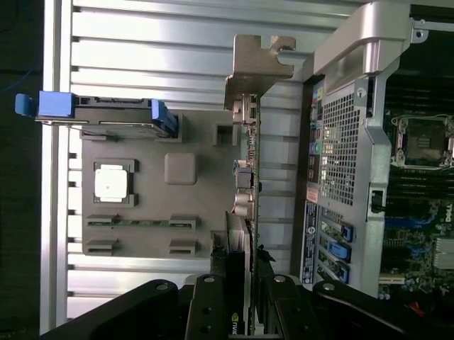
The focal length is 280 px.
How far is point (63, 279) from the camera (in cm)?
39.7
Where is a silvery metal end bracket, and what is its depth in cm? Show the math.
Pixel: (257, 69)
Opposite edges: (233, 71), (291, 75)
Size in pixels = √((291 − 233)² + (75 − 71)²) = 58 px
Actual size ≈ 2.3 cm
Distance = focal length × actual size / size in pixels = 280 × 2.3 / 58 = 11.1 cm
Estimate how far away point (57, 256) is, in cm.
39.5
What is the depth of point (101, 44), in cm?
38.2
